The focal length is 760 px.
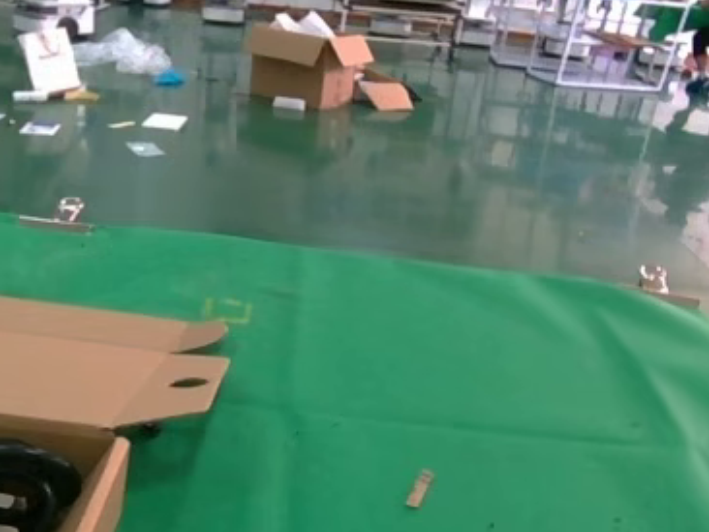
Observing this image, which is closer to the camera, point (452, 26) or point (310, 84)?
point (310, 84)

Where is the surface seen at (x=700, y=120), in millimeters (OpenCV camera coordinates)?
(2157, -915, 5008)

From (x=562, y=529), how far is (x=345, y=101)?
13.830 feet

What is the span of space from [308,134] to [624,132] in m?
1.939

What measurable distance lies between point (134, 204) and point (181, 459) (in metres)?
2.497

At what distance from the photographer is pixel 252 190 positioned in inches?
122.27

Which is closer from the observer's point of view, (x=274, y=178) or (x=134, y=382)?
(x=134, y=382)

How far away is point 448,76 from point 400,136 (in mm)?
1555

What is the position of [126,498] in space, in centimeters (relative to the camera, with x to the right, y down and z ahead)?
(-12.5, 12.8, 40.5)

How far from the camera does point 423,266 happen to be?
744 mm

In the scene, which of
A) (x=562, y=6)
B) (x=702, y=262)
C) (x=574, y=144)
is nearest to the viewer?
(x=702, y=262)

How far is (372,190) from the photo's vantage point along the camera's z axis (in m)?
3.295

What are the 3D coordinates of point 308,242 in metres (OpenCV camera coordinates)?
(-0.171, -0.084, 2.754)

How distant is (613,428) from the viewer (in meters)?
0.540

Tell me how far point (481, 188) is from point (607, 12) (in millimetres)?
2673

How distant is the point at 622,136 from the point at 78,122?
301.1cm

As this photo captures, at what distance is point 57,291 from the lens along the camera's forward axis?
0.606 meters

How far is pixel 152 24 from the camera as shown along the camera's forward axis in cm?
580.7

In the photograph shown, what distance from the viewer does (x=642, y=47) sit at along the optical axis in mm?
5447

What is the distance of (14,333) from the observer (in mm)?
533

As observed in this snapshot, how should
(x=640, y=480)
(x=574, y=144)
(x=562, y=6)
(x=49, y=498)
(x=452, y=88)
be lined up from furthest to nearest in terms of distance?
(x=562, y=6) → (x=452, y=88) → (x=574, y=144) → (x=640, y=480) → (x=49, y=498)

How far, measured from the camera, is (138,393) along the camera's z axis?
0.434 meters

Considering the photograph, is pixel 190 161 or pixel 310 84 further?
pixel 310 84
